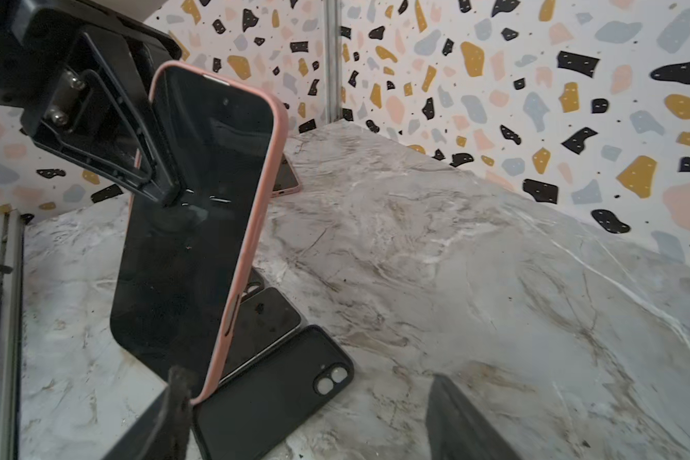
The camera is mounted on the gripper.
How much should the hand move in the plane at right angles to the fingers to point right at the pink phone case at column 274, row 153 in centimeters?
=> left: 1.3 centimetres; up: 3.7 centimetres
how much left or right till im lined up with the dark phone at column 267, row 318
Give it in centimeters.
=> left: 4.4 centimetres
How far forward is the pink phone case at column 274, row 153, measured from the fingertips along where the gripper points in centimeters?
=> 7.5 centimetres
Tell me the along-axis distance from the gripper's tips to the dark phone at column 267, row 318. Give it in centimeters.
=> 23.3 centimetres
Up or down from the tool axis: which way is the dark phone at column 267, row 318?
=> down
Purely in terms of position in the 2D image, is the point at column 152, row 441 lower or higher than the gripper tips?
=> lower
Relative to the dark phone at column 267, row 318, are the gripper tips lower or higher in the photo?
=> lower
